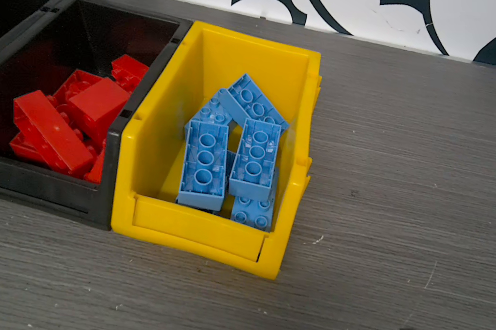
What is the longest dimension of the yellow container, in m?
0.181
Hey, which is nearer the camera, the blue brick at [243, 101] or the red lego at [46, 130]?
red lego
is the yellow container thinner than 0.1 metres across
No.
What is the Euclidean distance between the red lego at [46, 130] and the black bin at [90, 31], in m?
0.132
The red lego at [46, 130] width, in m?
0.033
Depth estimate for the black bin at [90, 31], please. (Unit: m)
0.320
